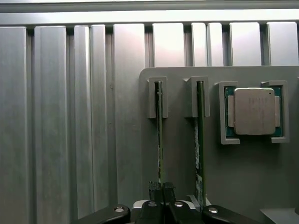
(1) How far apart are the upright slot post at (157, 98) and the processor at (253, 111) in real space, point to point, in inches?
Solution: ~3.5 in
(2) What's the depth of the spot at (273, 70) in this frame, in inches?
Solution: Estimated at 7.7 in.
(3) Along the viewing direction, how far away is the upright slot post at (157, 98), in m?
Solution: It's 0.167 m away.
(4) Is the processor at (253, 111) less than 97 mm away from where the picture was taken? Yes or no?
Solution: No
